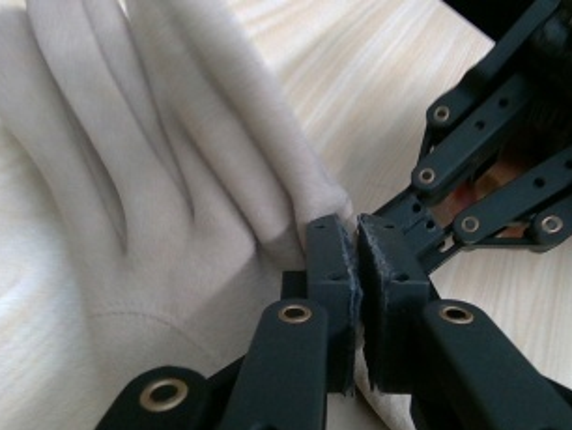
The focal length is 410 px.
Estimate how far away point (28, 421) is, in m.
0.099
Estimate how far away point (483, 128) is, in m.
0.134
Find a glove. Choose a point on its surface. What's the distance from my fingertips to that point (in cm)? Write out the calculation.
Where the fingertips would meet: at (348, 251), depth ≈ 11.4 cm
Glove: at (144, 113), depth ≈ 12.2 cm
Ahead = object depth - fingertip depth = 12.2 - 11.4 = 0.8 cm
Right of the fingertips ≈ -6.1 cm
Down from the fingertips ≈ -4.1 cm
Total distance = √(ahead² + right² + down²) = √(0.8² + (-6.1)² + (-4.1)²) = 7.4 cm
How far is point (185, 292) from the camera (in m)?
0.096
